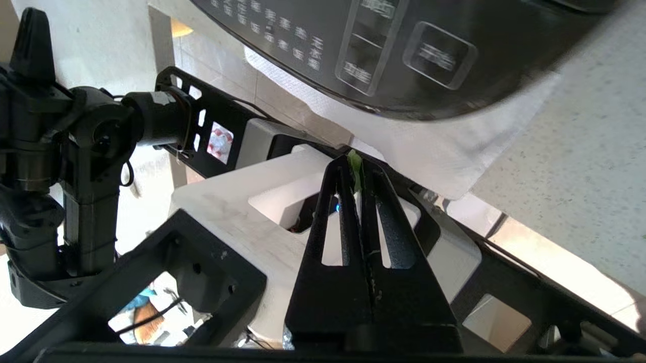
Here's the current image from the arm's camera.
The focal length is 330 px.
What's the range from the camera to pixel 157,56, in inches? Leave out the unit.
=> 23
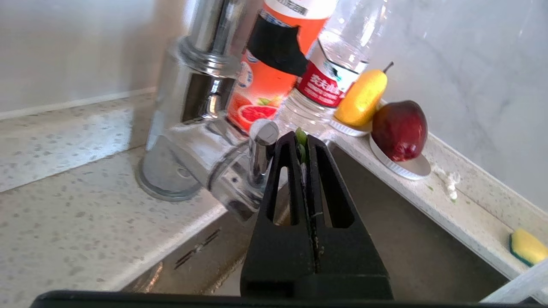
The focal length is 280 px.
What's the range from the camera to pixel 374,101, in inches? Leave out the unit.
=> 17
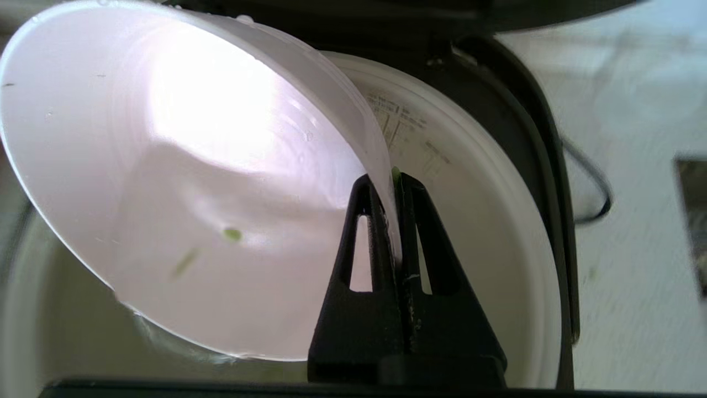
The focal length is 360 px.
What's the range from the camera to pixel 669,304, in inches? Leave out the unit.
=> 14
